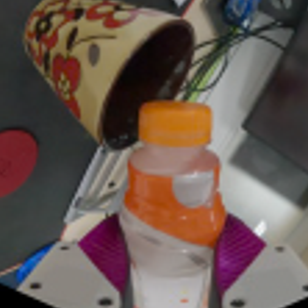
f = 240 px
<question>What's the z-distance of the point at column 112, row 134 from the camera? Answer in a sentence.</question>
<answer>Its depth is about 6.0 in.</answer>
<question>what is distance of the point at column 59, row 264 to the camera
Tell me briefly.</question>
<answer>3.5 in, roughly.</answer>
<question>How far away from the viewer does the point at column 34, row 242 sit? Answer in a sentence.</question>
<answer>I'd say 14.7 in.</answer>
<question>Estimate the extra distance from the camera to the point at column 32, row 106 compared with the point at column 92, row 112. Tell me briefly.</question>
<answer>3.5 in.</answer>
<question>Calculate the distance from the point at column 112, row 134 to the point at column 59, row 264. Answer in a sentence.</question>
<answer>I get 3.5 in.</answer>
<question>How far is the point at column 145, row 78 from where the picture was taken? Tell me briefly.</question>
<answer>About 7.0 in from the camera.</answer>
